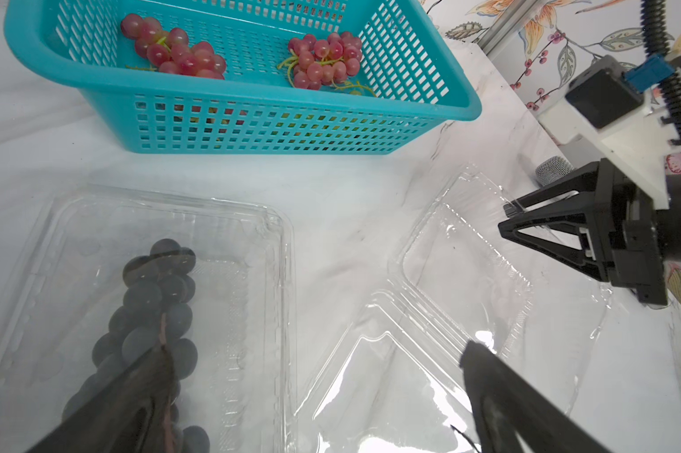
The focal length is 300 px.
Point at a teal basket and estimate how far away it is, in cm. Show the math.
Position in the image: (265, 127)
Edge pixels: (8, 44), (444, 44)
Size in the image = 444 - 8 = 436 px
Actual size: about 34.9 cm
Distance from the camera = focal length * actual size / size in the image = 300 * 34.9 / 436 = 24.0 cm
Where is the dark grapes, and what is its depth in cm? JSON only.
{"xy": [160, 302], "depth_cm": 16.3}
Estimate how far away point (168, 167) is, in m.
0.249
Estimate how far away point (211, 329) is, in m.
0.204
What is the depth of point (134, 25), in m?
0.275
